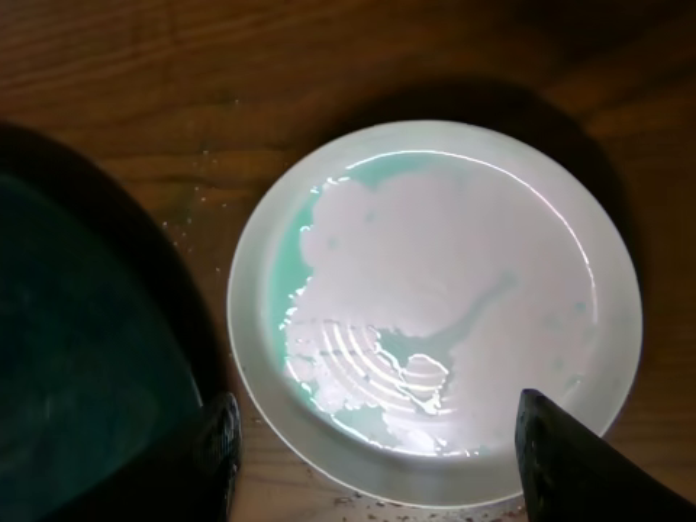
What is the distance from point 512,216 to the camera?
0.206 meters

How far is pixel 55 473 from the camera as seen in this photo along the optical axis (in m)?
0.323

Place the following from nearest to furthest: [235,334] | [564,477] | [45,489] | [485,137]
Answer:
[564,477], [485,137], [235,334], [45,489]

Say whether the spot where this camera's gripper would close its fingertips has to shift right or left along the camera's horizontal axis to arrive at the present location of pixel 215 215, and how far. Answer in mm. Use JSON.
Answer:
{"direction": "left", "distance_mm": 77}

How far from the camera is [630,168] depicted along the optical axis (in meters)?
0.201

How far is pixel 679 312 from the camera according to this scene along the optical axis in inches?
8.11

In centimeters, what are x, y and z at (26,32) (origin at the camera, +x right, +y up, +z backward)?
(-18.2, 13.0, -27.3)

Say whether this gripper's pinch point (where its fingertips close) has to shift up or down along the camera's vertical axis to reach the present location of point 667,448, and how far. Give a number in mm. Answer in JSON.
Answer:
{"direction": "down", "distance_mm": 56}

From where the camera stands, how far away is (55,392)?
1.016 feet

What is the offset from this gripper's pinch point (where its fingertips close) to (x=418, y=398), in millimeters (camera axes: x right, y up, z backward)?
(32, -36, -147)

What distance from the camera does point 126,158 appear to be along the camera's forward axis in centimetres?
27.1

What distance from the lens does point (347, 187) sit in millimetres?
218

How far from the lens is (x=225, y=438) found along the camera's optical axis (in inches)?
3.45

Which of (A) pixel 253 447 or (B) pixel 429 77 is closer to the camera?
(B) pixel 429 77

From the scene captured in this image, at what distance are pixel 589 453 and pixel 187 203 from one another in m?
0.238

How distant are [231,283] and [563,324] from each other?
0.158 m

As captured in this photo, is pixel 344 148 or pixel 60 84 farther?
pixel 60 84

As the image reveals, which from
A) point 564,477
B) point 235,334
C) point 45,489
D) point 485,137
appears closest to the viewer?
point 564,477

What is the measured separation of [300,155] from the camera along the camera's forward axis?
0.242 m

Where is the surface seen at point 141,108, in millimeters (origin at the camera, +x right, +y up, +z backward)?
(-113, 84, -263)

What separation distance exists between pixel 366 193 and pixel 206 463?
16.0cm

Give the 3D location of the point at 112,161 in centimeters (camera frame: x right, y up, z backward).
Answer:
(-13.4, 5.7, -27.4)

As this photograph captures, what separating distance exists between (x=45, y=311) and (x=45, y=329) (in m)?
0.013

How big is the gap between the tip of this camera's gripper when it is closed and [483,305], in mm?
141

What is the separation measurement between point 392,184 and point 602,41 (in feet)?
0.357

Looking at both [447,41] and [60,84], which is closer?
[447,41]
